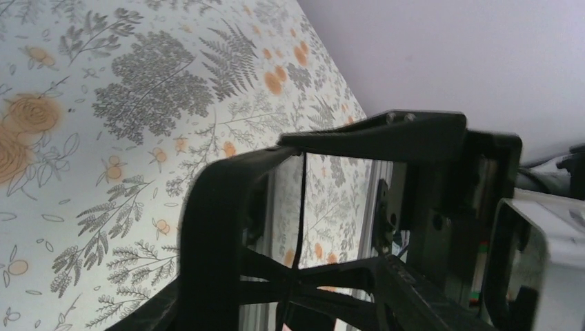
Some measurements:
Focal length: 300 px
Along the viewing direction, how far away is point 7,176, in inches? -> 7.7 in.
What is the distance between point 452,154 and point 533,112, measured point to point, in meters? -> 0.833 m.
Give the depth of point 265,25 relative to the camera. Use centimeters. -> 52.4 cm.
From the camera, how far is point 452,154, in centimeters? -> 12.2 cm.
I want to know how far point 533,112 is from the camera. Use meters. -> 0.743 m.
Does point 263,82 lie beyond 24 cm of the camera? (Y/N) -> Y.
